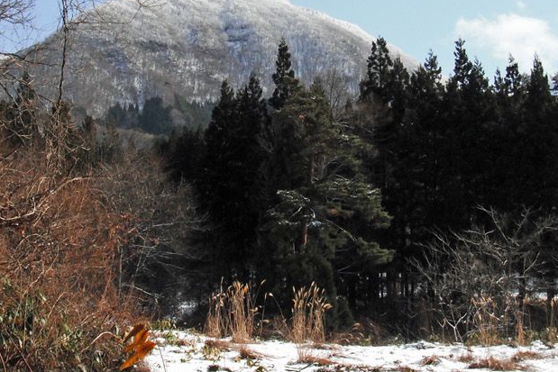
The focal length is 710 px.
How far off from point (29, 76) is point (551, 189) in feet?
71.7

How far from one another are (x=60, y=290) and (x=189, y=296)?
88.8 ft

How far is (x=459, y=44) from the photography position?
31.8m

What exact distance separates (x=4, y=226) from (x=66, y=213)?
53.1 inches

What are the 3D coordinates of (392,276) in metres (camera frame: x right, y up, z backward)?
(4.51, -3.52, -28.98)

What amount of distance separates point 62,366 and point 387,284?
87.7ft

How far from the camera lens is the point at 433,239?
27.4 metres

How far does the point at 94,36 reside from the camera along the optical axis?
854 centimetres

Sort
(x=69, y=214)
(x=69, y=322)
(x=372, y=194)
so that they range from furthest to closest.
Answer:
(x=372, y=194) > (x=69, y=214) > (x=69, y=322)

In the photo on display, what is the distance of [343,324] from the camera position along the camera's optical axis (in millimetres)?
23161

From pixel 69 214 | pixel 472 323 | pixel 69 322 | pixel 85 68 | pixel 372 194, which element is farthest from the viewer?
pixel 372 194

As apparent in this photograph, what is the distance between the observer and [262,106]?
105 feet

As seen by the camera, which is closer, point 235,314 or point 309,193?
point 235,314

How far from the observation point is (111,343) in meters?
4.17

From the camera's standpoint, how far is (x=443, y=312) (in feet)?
55.1

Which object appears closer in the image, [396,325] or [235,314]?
[235,314]

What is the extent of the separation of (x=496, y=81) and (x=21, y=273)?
103 ft

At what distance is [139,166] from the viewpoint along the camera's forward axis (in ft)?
92.5

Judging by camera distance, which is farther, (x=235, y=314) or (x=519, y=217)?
(x=519, y=217)

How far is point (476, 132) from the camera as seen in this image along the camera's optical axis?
28.4 meters

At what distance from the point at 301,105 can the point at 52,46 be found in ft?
55.1

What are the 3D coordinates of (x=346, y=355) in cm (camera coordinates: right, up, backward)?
(67, -166, -730)

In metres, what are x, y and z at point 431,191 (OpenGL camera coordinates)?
(5.94, -0.15, -28.15)
